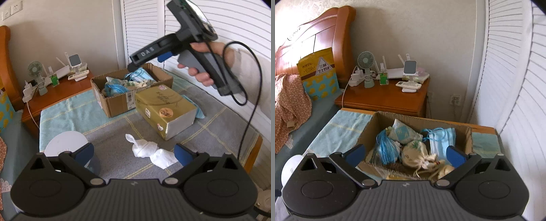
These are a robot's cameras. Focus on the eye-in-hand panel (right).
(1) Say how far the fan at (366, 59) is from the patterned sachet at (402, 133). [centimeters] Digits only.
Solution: 53.8
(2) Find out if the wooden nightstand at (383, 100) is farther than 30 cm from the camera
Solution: Yes
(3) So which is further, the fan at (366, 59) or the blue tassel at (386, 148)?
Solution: fan
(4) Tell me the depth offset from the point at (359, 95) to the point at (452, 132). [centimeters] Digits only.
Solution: -39.1
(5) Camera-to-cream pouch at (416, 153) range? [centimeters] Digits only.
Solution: 25.6
